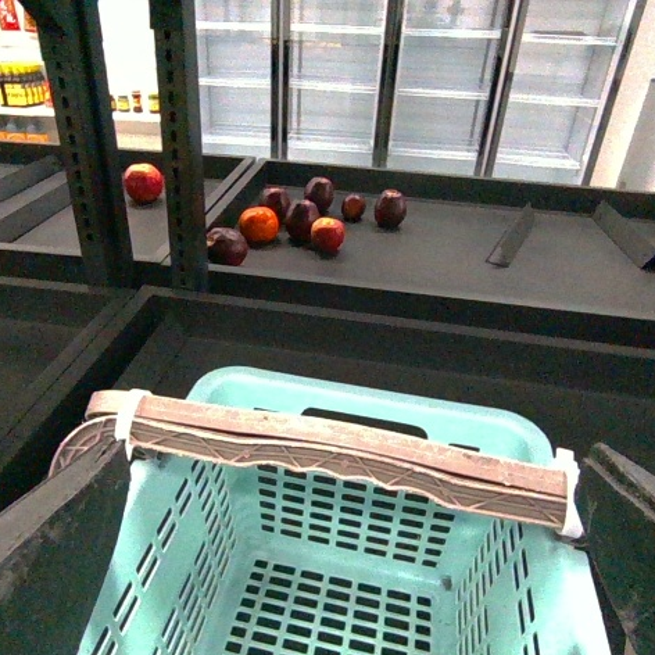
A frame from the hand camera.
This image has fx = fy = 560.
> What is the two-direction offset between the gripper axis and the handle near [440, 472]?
56 millimetres to the right; 110 millimetres down.
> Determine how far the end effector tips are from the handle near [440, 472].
167 millimetres.
